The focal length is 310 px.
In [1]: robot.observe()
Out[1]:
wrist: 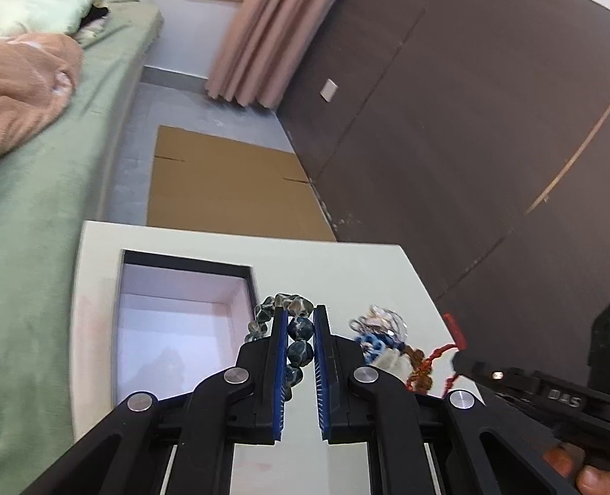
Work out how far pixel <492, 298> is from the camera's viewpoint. around 67.4 centimetres
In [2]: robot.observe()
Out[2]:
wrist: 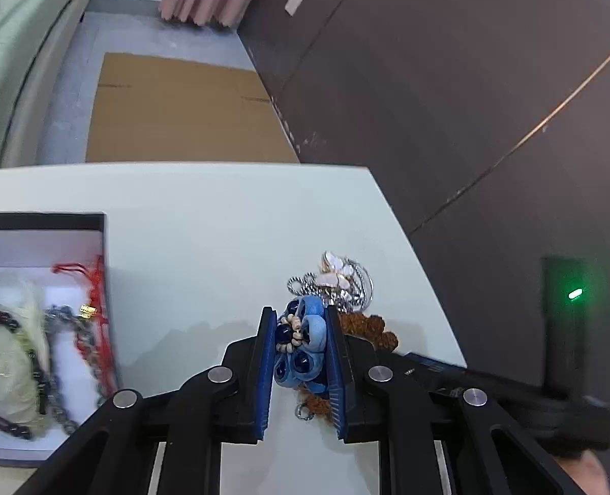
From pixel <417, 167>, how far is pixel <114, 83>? around 99.6 centimetres
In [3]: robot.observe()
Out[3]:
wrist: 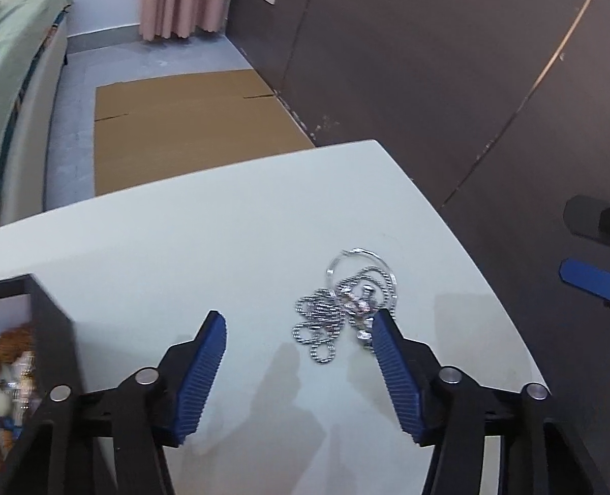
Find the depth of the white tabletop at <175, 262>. around 18.5 centimetres
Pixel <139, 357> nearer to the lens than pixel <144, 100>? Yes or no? yes
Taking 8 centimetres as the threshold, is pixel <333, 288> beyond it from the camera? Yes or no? yes
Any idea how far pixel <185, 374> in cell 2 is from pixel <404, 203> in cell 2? around 69.2 centimetres
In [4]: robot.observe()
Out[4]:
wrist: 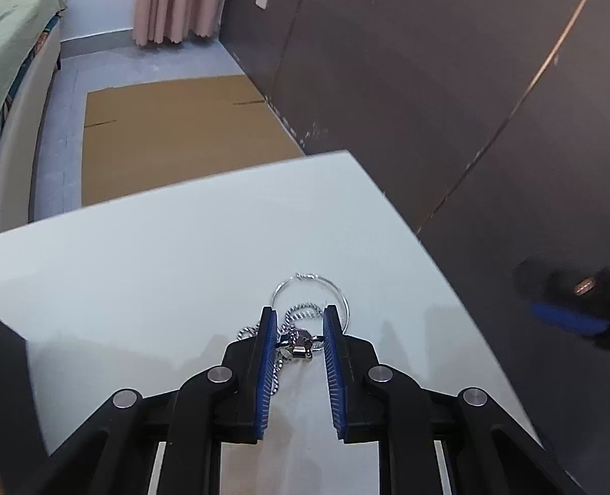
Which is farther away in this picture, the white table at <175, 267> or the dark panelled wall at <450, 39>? the dark panelled wall
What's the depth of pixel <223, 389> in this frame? around 6.8 centimetres
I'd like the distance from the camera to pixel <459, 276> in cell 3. around 24.3 centimetres
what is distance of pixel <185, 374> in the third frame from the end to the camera around 17.0 centimetres
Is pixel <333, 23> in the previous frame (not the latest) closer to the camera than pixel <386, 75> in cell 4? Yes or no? no
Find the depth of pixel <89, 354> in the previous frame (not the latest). around 13.7 centimetres
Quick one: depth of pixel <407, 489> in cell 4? around 4.1 centimetres
